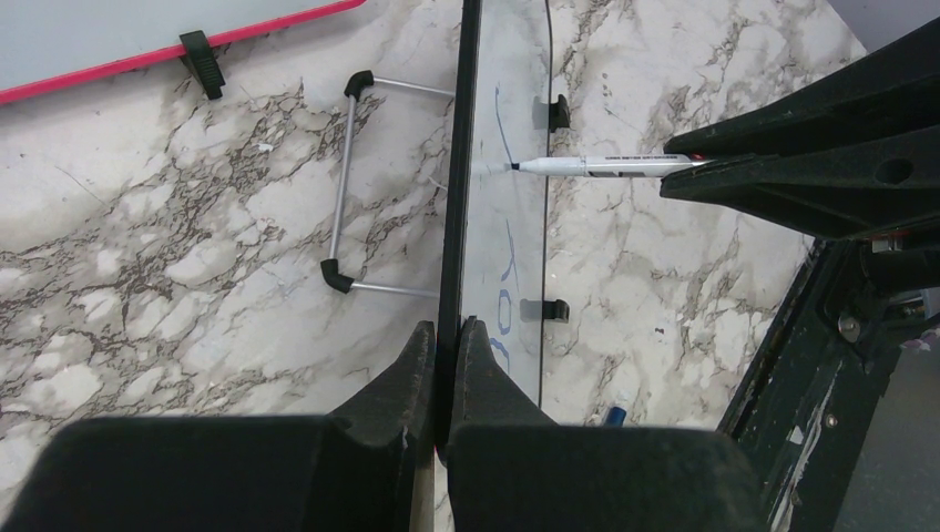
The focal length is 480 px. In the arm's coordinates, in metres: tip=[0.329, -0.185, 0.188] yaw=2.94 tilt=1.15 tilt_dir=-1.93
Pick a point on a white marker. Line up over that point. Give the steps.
White marker: at (624, 165)
Where the gripper would land: (372, 365)
Gap right in the image ≈ 0.082 m
Gap up in the image ≈ 0.078 m
Image right, in the arm's axes = (cos(yaw), sin(yaw)) = (cos(2.94), sin(2.94)) = (-0.980, 0.200)
Image up, in the arm's axes = (-sin(yaw), cos(yaw)) = (-0.200, -0.980)
Move = gap right × image right + gap up × image up = 0.082 × (-0.980, 0.200) + 0.078 × (-0.200, -0.980) = (-0.096, -0.060) m
New position = tip + move = (0.329, -0.185) + (-0.096, -0.060) = (0.233, -0.245) m
Length of the move = √((-0.096)² + (-0.060)²) = 0.113 m
Lined up already (within 0.02 m)? 0.113 ≥ 0.02, so no
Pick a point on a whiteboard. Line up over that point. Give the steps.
Whiteboard: at (70, 41)
Where the gripper would land: (372, 365)
Gap right in the image ≈ -0.172 m
Gap up in the image ≈ 0.161 m
Image right, in the arm's axes = (cos(yaw), sin(yaw)) = (cos(2.94), sin(2.94)) = (-0.980, 0.200)
Image up, in the arm's axes = (-sin(yaw), cos(yaw)) = (-0.200, -0.980)
Move = gap right × image right + gap up × image up = -0.172 × (-0.980, 0.200) + 0.161 × (-0.200, -0.980) = (0.136, -0.192) m
New position = tip + move = (0.329, -0.185) + (0.136, -0.192) = (0.465, -0.377) m
Length of the move = √(0.136² + (-0.192)²) = 0.235 m
Lined up already (within 0.02 m)? 0.235 ≥ 0.02, so no
